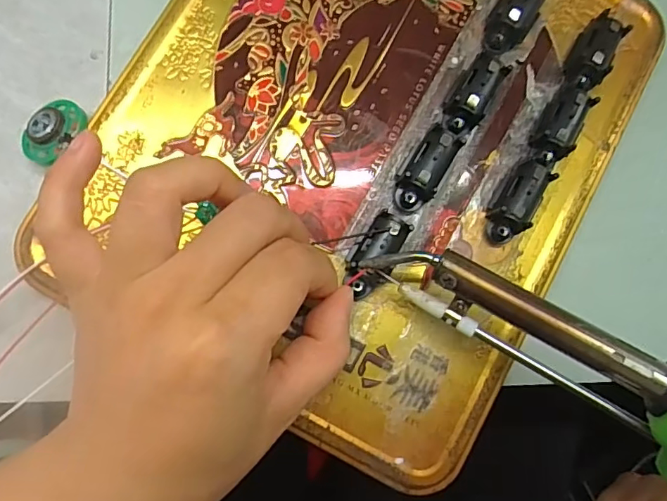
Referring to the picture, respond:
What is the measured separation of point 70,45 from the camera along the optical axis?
0.725ft

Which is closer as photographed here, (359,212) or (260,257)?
(260,257)

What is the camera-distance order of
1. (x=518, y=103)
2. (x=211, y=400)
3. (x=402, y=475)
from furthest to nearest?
(x=518, y=103) → (x=402, y=475) → (x=211, y=400)

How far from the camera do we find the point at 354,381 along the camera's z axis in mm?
204

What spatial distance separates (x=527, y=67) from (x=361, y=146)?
81 mm

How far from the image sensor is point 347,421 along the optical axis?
20.2 cm

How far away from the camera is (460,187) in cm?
21.6

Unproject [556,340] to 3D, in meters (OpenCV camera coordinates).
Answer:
(0.072, 0.029, 0.171)

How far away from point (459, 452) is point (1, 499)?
0.159 m

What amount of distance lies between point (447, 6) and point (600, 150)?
9.0 cm

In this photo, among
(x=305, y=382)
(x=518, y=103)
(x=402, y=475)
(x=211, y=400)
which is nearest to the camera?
(x=211, y=400)

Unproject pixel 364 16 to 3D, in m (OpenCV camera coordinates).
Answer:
(0.013, -0.098, 0.220)

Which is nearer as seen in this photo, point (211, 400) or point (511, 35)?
point (211, 400)

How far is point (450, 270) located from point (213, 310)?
82 mm

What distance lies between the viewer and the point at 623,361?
0.539ft

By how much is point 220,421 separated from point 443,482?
0.106 meters

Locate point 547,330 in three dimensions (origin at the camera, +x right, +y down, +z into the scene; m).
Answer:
(0.070, 0.026, 0.171)

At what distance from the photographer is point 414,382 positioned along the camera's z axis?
0.675 ft

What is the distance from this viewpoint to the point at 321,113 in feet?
0.702

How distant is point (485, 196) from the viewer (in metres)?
0.217

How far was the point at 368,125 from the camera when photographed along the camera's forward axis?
0.215 meters

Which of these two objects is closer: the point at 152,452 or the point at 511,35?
the point at 152,452
